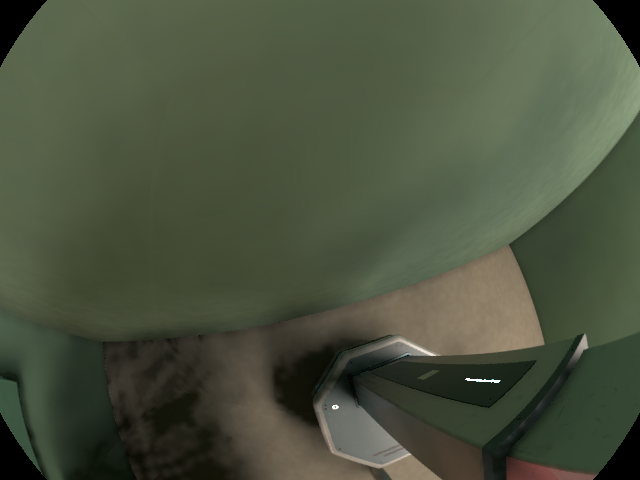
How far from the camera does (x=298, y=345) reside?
952 millimetres

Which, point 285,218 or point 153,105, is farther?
point 285,218

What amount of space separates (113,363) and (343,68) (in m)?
1.66

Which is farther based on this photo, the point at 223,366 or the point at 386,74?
the point at 223,366

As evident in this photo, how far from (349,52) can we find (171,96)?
0.12 meters

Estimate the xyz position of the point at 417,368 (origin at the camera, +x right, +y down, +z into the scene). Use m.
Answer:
(0.257, 0.339, 0.470)

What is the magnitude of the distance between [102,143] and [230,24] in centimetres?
12.3

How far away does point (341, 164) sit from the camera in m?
0.20

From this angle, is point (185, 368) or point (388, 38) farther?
point (185, 368)

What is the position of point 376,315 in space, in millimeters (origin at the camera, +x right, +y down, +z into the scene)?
(285, 381, 1038)

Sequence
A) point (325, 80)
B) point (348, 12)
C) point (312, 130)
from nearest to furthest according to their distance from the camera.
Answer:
point (348, 12), point (325, 80), point (312, 130)

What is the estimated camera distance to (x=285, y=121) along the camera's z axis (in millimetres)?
143

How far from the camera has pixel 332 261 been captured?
1.406ft

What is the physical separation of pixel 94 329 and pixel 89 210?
0.91m

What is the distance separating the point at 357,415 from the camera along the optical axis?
60.3 cm

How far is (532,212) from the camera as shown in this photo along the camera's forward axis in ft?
2.16

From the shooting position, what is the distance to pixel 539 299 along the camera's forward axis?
1.01 meters

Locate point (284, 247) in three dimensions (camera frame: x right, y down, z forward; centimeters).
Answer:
(-5.2, 1.1, 32.1)

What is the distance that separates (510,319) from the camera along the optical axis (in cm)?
101.9

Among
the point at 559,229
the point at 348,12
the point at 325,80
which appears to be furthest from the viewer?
the point at 559,229

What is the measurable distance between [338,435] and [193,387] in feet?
2.42

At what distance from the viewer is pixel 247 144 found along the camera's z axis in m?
0.15

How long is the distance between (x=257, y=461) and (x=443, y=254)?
4.140 feet
